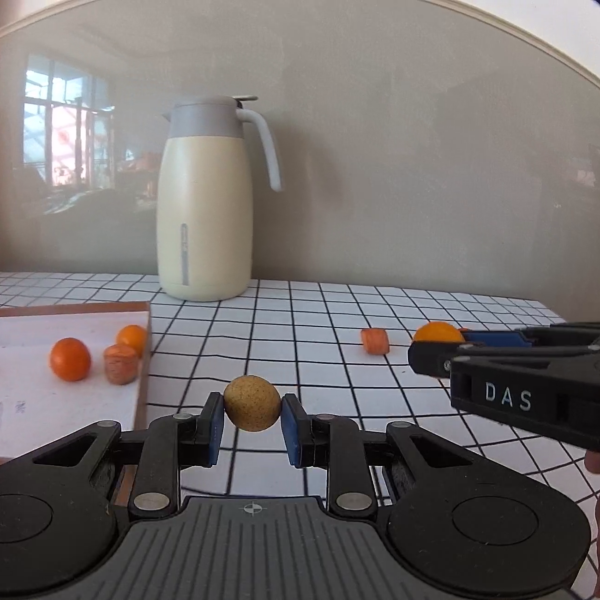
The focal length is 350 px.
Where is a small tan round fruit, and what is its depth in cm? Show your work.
Pixel: (252, 403)
Opposite edges: (252, 375), (252, 431)
Apparent size = 431 - 375 = 56 px
Actual size ≈ 2.5 cm
Distance from the camera = focal length * actual size / apparent size = 350 * 2.5 / 56 = 15.6 cm
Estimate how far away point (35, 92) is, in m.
0.467
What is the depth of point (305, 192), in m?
0.530
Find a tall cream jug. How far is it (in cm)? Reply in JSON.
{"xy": [206, 192], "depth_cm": 40.6}
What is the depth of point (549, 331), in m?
0.136
